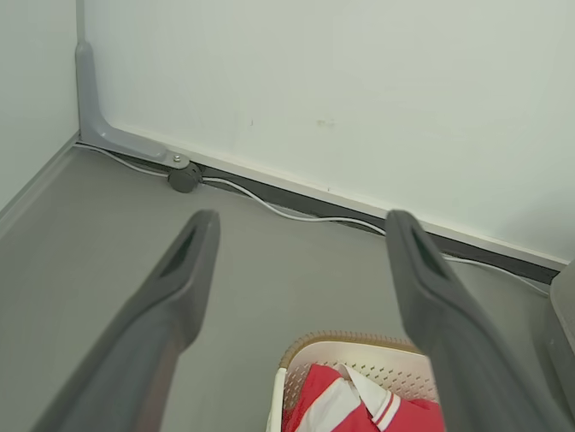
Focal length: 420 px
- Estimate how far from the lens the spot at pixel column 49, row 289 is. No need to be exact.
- It's 54 cm away.
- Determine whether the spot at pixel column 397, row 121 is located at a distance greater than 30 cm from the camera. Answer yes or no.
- Yes.
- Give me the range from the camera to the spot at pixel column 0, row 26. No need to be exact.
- It's 42 cm away.
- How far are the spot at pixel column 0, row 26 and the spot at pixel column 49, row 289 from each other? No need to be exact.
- Somewhere around 32 cm.
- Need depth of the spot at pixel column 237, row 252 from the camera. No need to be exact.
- About 67 cm from the camera.
